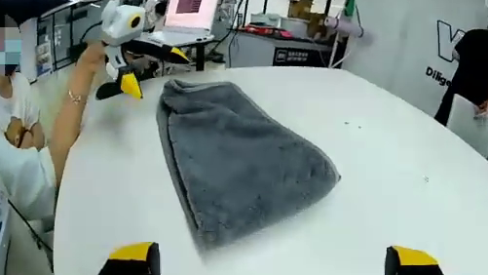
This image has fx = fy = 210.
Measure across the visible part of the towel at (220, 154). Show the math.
Actual size ≈ 18.5 cm
Edges: (170, 173), (289, 129)
Size in the image = √((289 - 170)² + (173 - 129)²) = 127 px
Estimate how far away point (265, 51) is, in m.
2.121
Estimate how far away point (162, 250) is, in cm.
17.2
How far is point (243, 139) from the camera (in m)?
0.288
